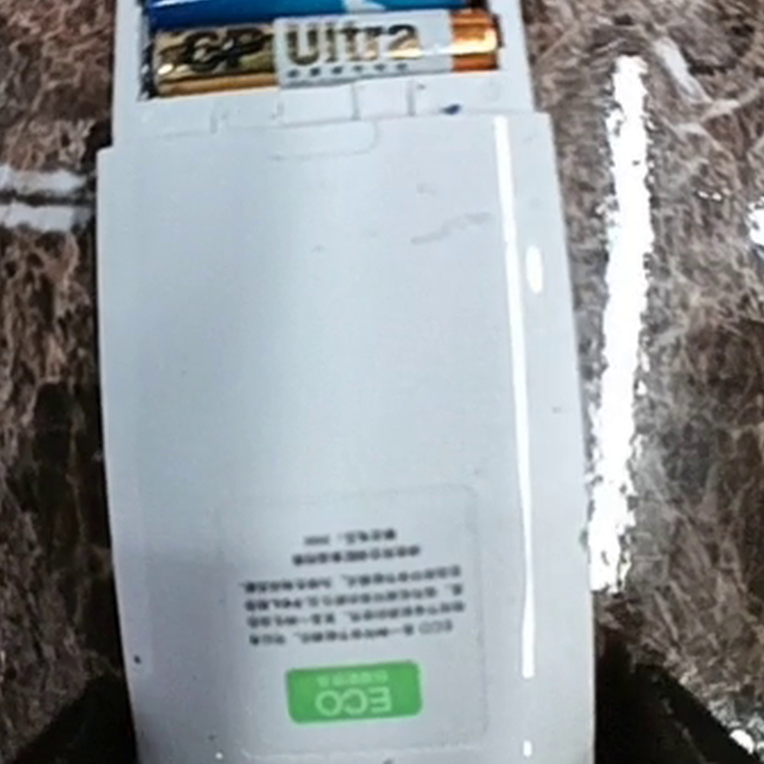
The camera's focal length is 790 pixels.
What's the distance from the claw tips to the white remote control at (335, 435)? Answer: Approx. 0.041 metres.
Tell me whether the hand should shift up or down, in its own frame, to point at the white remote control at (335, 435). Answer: Up.
